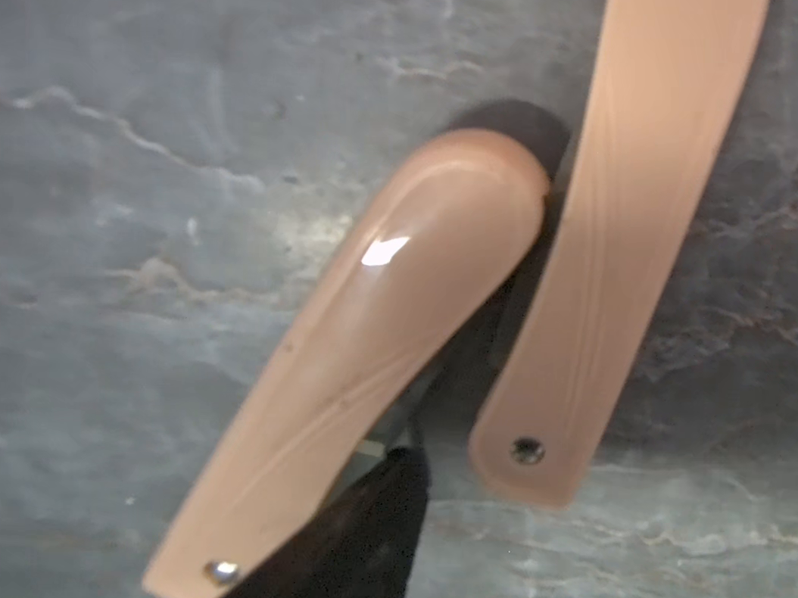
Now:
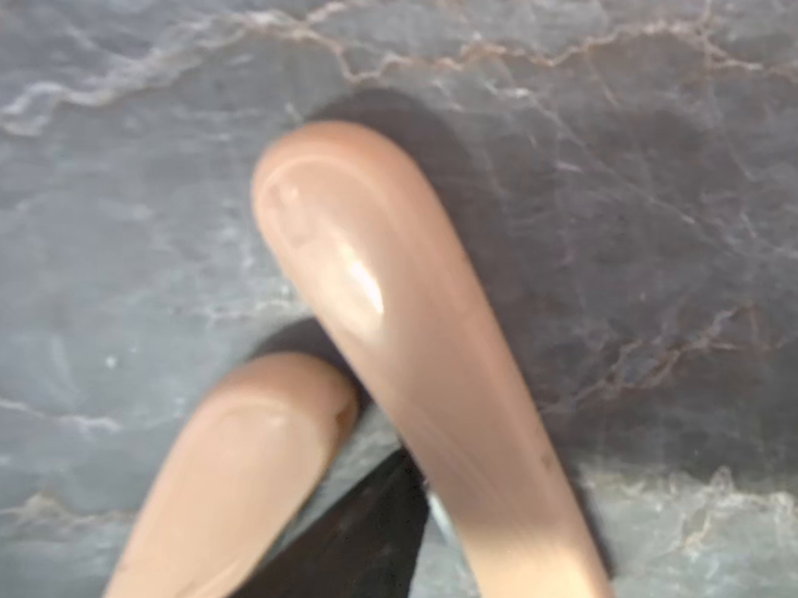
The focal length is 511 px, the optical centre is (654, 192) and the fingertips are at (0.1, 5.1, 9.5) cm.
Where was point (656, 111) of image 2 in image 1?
out of view
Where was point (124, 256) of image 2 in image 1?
out of view
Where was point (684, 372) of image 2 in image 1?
out of view
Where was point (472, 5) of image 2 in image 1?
out of view
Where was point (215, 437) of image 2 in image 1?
[415, 203]
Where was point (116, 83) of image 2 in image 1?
out of view
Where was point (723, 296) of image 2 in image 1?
out of view
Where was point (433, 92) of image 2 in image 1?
out of view
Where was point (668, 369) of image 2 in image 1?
out of view
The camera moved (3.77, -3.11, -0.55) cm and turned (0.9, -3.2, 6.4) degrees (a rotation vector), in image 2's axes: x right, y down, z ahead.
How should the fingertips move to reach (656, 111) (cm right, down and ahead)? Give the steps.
Match in image 1: out of view, so can't triangulate
Depth ≈ 8.2 cm
Right of the camera = (x − centre x) × depth / focal length = (656 − 654) × 8.2 / 511 = 0.0 cm
Down from the camera = (y − centre y) × depth / focal length = (111 − 192) × 8.2 / 511 = -1.3 cm
From the fingertips = (right, down, depth) − fingertips = (0.0, -1.3, 8.2) − (0.1, 5.1, 9.5) = (-0.1, -6.4, -1.3) cm
Is that point where the fingertips would close? no
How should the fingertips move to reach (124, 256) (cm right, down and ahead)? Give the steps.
Match in image 1: out of view, so can't triangulate
Depth ≈ 8.2 cm
Right of the camera = (x − centre x) × depth / focal length = (124 − 654) × 8.2 / 511 = -8.5 cm
Down from the camera = (y − centre y) × depth / focal length = (256 − 192) × 8.2 / 511 = 1.0 cm
From the fingertips = (right, down, depth) − fingertips = (-8.5, 1.0, 8.2) − (0.1, 5.1, 9.5) = (-8.6, -4.1, -1.3) cm
Is that point where the fingertips would close? no
